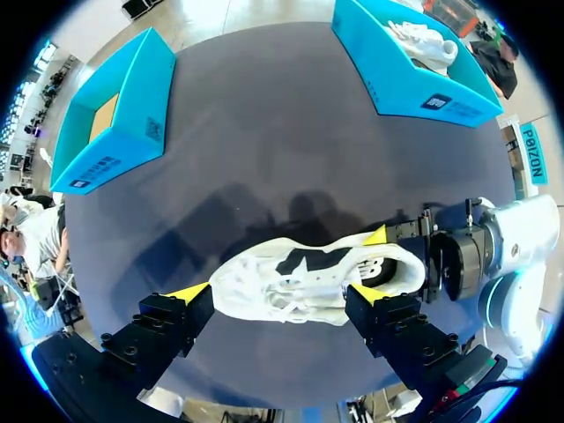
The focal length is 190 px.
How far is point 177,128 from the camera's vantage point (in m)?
0.291

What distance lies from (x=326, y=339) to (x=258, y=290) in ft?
0.614

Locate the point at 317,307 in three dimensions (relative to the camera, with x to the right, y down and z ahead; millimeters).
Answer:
(42, 103, 189)

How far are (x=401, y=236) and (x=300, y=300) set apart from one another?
5.85 inches

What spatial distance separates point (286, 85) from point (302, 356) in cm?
50.8

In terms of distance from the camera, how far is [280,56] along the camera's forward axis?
0.281 meters

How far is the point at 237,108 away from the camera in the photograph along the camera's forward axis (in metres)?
0.285

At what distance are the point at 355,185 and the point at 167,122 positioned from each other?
375 millimetres

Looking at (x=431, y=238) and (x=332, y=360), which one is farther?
(x=332, y=360)

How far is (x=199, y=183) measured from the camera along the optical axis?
289 millimetres

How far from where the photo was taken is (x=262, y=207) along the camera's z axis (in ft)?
0.929

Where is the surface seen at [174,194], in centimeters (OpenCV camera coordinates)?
(-18.9, -3.8, 29.2)

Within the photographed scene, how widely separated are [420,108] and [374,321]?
365 mm

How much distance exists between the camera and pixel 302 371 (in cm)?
27.9

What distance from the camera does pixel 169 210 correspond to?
292 mm

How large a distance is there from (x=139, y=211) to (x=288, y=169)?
0.989 ft

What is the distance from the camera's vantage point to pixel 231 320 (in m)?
0.286

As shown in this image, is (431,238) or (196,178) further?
(196,178)

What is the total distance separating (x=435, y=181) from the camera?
265 millimetres

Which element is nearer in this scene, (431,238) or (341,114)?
(431,238)

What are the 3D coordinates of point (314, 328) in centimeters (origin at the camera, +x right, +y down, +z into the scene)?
(5.9, 19.5, 27.8)
